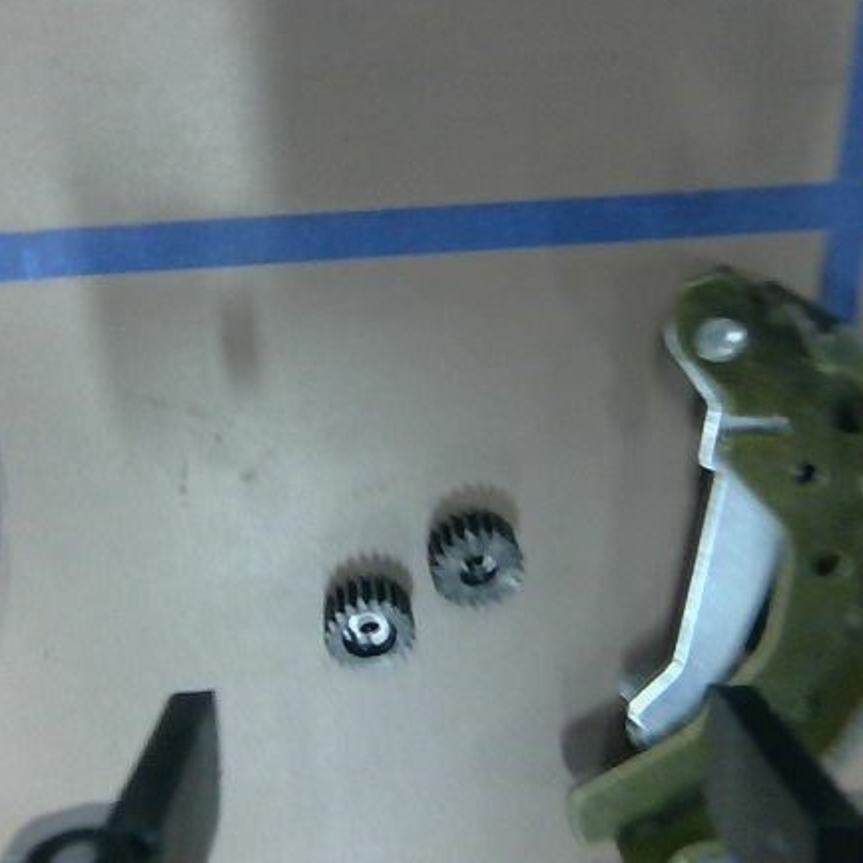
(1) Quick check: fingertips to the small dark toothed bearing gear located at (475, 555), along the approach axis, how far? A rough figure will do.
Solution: 0.06 meters
